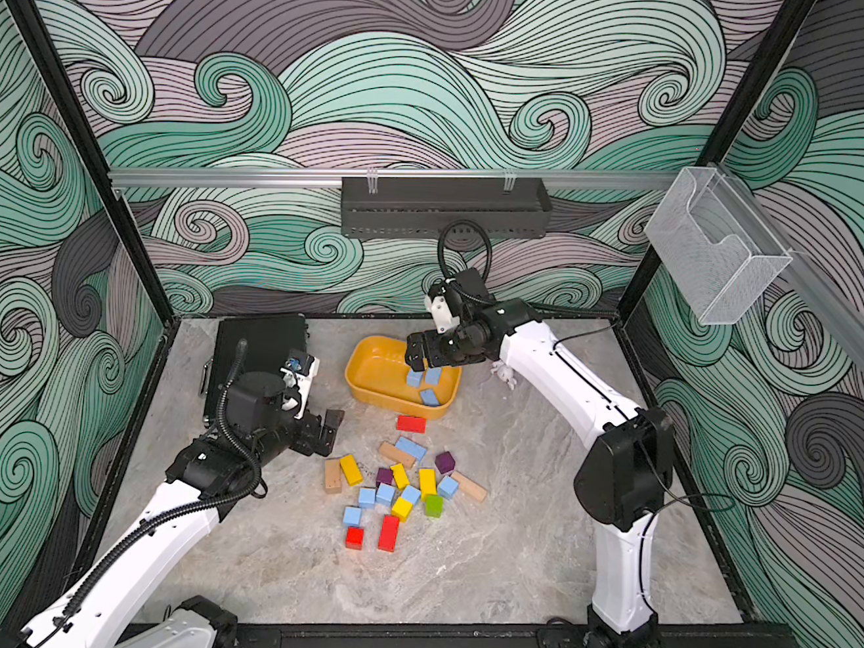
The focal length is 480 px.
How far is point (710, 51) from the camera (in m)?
0.811
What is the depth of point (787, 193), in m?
0.784
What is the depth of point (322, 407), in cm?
106.2
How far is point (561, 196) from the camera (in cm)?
103.0
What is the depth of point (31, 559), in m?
0.787
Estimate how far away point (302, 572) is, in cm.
83.3
